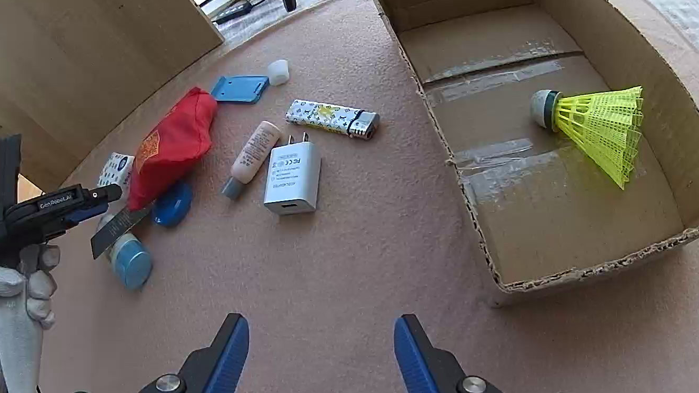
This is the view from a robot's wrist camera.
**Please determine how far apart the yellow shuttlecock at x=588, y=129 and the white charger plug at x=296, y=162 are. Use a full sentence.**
The actual distance between the yellow shuttlecock at x=588, y=129 and the white charger plug at x=296, y=162 is close to 19.3 centimeters.

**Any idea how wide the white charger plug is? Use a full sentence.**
Side to side, the width of the white charger plug is about 3.7 centimeters.

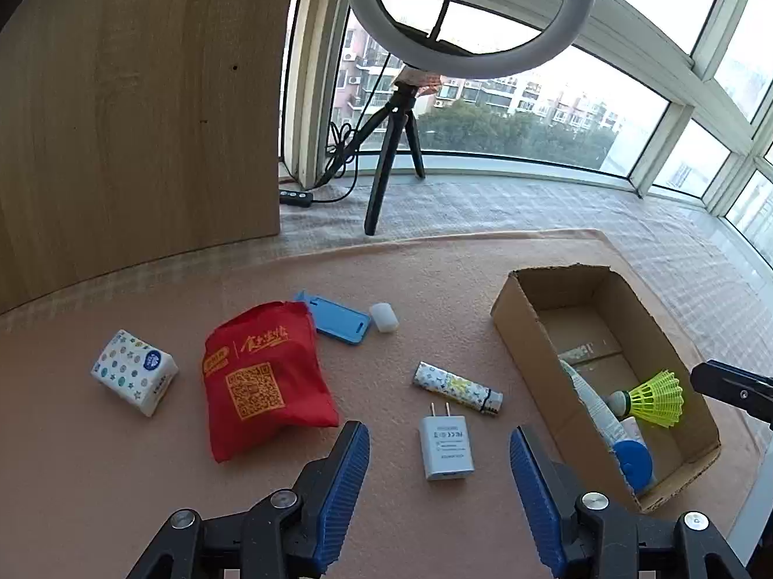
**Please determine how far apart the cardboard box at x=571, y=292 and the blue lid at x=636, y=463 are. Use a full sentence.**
The actual distance between the cardboard box at x=571, y=292 and the blue lid at x=636, y=463 is close to 22.5 centimeters.

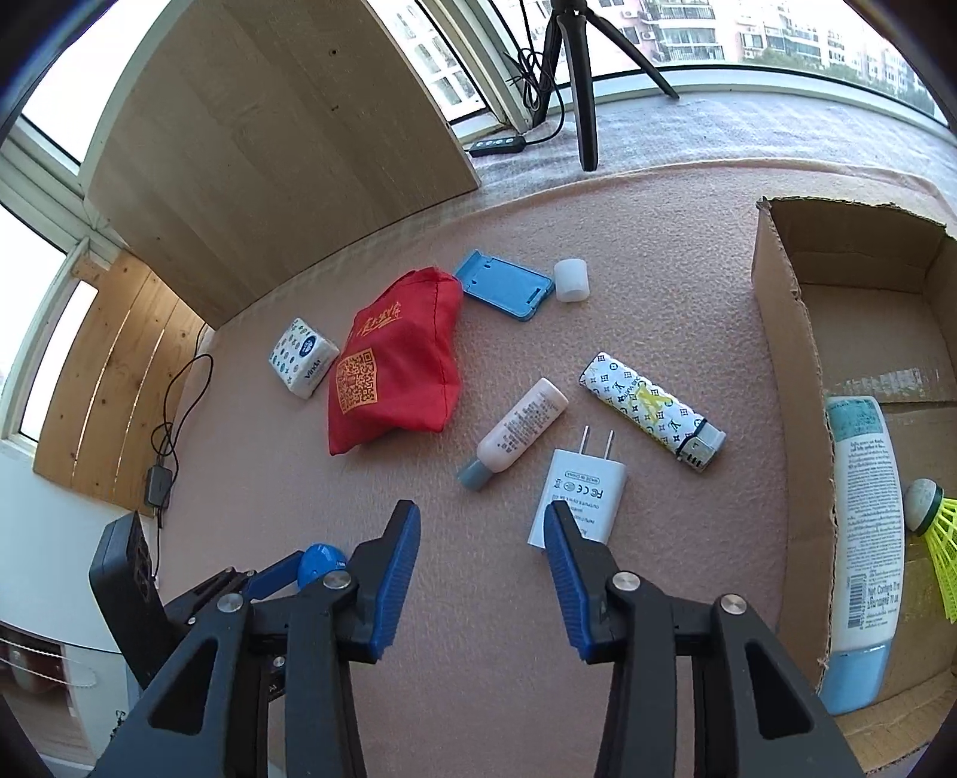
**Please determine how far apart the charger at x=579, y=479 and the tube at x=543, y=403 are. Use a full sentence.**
The actual distance between the charger at x=579, y=479 and the tube at x=543, y=403 is close to 4.5 centimeters.

